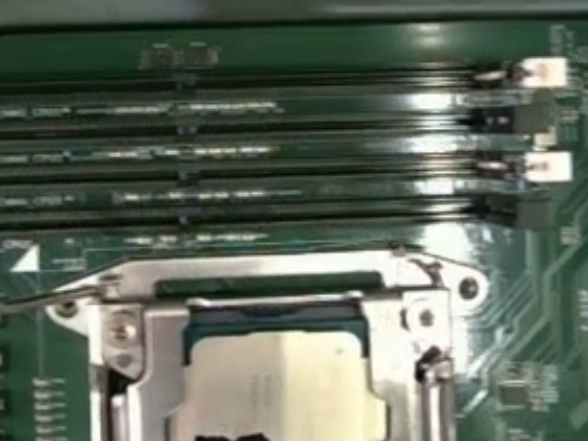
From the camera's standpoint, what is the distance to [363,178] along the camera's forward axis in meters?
0.20

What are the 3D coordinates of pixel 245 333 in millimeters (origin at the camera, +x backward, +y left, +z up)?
(-189, 11, -25)

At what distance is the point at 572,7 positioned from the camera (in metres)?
0.20

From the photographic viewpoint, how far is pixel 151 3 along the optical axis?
0.17m

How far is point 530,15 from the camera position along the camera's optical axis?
201 millimetres

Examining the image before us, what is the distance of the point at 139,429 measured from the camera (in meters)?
0.19

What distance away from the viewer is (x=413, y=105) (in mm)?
196

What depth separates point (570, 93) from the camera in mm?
206

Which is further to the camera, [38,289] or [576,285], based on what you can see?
[576,285]

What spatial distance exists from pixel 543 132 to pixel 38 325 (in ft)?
0.39

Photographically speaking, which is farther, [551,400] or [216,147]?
[551,400]

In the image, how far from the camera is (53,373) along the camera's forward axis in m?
0.19

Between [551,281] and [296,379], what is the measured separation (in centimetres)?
6.6

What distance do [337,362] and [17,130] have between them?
0.09m

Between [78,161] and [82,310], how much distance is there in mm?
34

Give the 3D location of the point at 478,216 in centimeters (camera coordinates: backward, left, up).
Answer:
(-20.1, -4.2, 0.1)

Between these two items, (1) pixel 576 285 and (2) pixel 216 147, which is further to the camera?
(1) pixel 576 285

